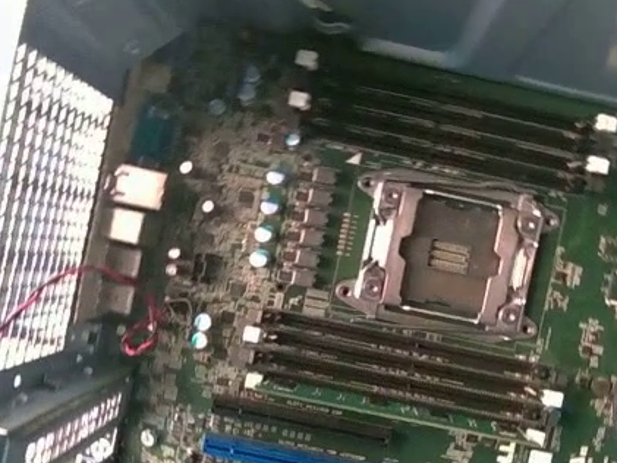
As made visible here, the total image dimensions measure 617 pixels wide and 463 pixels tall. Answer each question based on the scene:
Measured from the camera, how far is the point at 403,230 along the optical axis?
28.2 cm

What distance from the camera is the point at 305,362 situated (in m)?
0.286

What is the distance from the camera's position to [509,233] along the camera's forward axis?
0.280 m

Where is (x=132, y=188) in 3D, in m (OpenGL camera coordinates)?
(-0.079, 0.019, -0.272)

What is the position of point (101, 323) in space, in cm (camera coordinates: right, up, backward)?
(-9.9, -4.5, -28.5)

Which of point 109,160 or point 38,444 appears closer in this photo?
point 38,444

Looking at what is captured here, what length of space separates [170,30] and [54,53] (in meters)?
0.051

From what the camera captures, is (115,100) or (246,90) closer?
(115,100)

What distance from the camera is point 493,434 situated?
277 mm

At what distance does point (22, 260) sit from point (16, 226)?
0.014 meters

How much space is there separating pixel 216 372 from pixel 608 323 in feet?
0.663

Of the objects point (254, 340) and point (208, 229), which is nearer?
point (254, 340)

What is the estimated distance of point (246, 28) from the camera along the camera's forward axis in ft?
0.982

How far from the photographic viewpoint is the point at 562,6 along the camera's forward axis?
20.7cm

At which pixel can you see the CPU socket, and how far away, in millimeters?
[444,257], 286 millimeters

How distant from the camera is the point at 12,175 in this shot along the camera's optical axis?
202mm

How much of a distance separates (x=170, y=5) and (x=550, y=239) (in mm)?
204

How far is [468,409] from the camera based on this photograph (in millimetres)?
280
